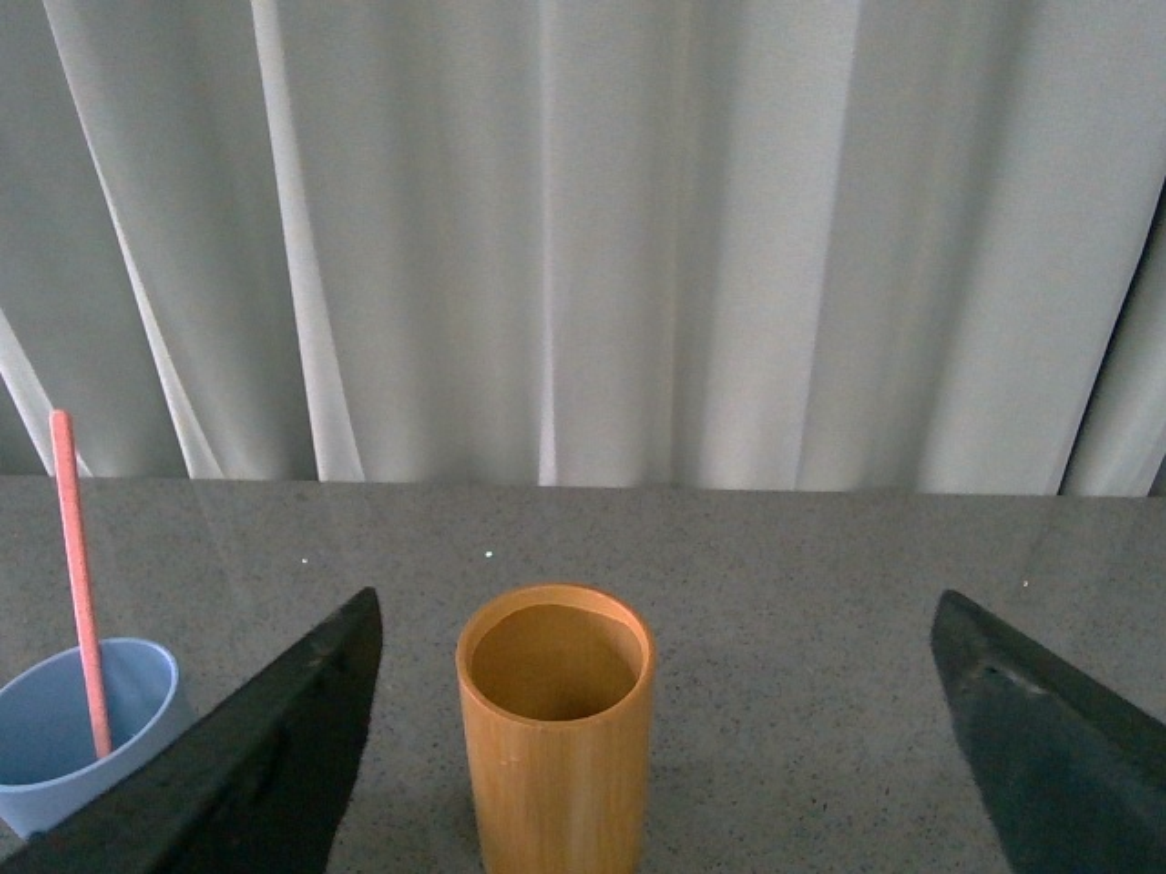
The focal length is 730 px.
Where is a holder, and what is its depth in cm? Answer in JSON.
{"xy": [554, 725], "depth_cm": 27.1}
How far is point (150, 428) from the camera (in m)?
0.676
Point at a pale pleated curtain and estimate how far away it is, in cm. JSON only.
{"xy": [602, 237], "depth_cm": 53.6}
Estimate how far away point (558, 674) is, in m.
0.354
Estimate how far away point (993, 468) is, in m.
0.633
